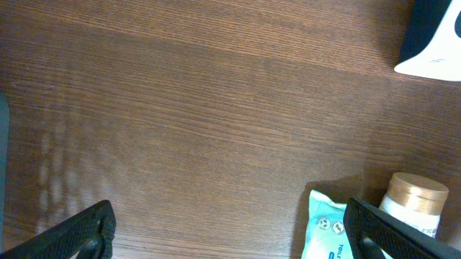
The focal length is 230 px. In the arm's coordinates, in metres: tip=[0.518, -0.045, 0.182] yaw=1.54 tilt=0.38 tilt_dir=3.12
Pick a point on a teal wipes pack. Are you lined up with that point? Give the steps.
Teal wipes pack: at (328, 230)
Where the gripper would land: (230, 145)
Offset right in the image ≈ 0.112 m
Offset up in the image ≈ -0.093 m
Image right, in the arm's axes = (cos(yaw), sin(yaw)) = (cos(1.54), sin(1.54)) = (0.031, 1.000)
Image up, in the arm's axes = (-sin(yaw), cos(yaw)) = (-1.000, 0.031)
Move = offset right × image right + offset up × image up = 0.112 × (0.031, 1.000) + (-0.093) × (-1.000, 0.031) = (0.096, 0.109) m
New position = tip + move = (0.518, -0.045) + (0.096, 0.109) = (0.614, 0.064) m
Length of the move = √(0.096² + 0.109²) = 0.145 m
Lined up (within 0.02 m)? 0.145 ≥ 0.02, so no
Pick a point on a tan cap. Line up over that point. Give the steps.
Tan cap: at (414, 198)
Where the gripper would land: (230, 145)
Offset right in the image ≈ 0.193 m
Offset up in the image ≈ -0.047 m
Image right, in the arm's axes = (cos(yaw), sin(yaw)) = (cos(1.54), sin(1.54)) = (0.031, 1.000)
Image up, in the arm's axes = (-sin(yaw), cos(yaw)) = (-1.000, 0.031)
Move = offset right × image right + offset up × image up = 0.193 × (0.031, 1.000) + (-0.047) × (-1.000, 0.031) = (0.053, 0.192) m
New position = tip + move = (0.518, -0.045) + (0.053, 0.192) = (0.571, 0.147) m
Length of the move = √(0.053² + 0.192²) = 0.199 m
Lined up to begin with (within 0.02 m)? 0.199 ≥ 0.02, so no
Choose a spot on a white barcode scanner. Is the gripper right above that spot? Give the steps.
White barcode scanner: at (432, 36)
Where the gripper would land: (230, 145)
Offset right in the image ≈ 0.184 m
Offset up in the image ≈ 0.112 m
Image right, in the arm's axes = (cos(yaw), sin(yaw)) = (cos(1.54), sin(1.54)) = (0.031, 1.000)
Image up, in the arm's axes = (-sin(yaw), cos(yaw)) = (-1.000, 0.031)
Move = offset right × image right + offset up × image up = 0.184 × (0.031, 1.000) + 0.112 × (-1.000, 0.031) = (-0.106, 0.187) m
New position = tip + move = (0.518, -0.045) + (-0.106, 0.187) = (0.412, 0.142) m
Length of the move = √((-0.106)² + 0.187²) = 0.215 m
Lined up (within 0.02 m)? 0.215 ≥ 0.02, so no
